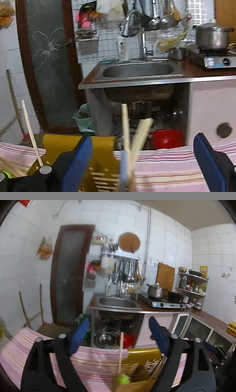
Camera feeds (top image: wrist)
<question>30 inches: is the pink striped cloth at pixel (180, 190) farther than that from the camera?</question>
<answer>Nope.</answer>
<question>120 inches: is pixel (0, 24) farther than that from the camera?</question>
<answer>Nope.</answer>
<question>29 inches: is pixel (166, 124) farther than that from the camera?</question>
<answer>Yep.</answer>
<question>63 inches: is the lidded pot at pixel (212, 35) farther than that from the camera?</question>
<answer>Nope.</answer>
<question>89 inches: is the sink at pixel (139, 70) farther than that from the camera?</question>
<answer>Nope.</answer>
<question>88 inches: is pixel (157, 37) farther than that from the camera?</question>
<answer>Nope.</answer>
